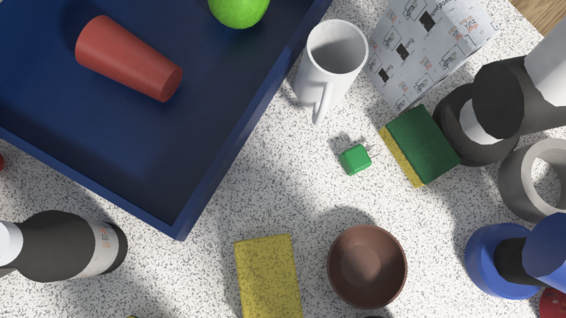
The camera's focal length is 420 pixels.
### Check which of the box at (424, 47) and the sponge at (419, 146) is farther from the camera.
The sponge.

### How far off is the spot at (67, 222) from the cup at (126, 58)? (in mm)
209 millimetres.

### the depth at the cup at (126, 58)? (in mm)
476 millimetres.

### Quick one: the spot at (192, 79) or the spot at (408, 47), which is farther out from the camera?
The spot at (192, 79).

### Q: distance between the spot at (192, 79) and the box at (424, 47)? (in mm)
281 millimetres.

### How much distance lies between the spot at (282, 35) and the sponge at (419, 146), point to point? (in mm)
231 millimetres.

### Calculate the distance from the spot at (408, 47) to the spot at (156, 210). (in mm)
340 millimetres.

